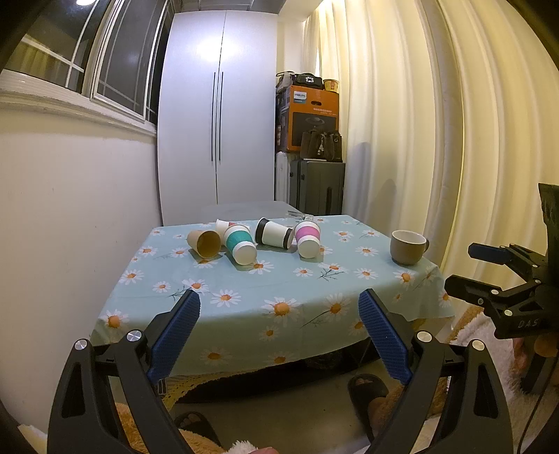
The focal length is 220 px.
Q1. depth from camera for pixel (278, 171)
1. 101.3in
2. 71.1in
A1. 2.

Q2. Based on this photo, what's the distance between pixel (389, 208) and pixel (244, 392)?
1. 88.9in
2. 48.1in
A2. 2.

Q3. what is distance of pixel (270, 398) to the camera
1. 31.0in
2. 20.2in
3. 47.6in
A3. 2.

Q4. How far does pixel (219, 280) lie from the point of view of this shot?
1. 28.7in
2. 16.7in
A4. 2.

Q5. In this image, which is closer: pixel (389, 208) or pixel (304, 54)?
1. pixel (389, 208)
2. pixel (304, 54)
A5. 1.

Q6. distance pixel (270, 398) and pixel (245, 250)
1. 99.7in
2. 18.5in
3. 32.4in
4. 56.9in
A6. 2.

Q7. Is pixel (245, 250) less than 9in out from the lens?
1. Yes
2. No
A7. 2.

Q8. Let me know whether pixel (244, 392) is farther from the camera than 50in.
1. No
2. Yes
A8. 1.

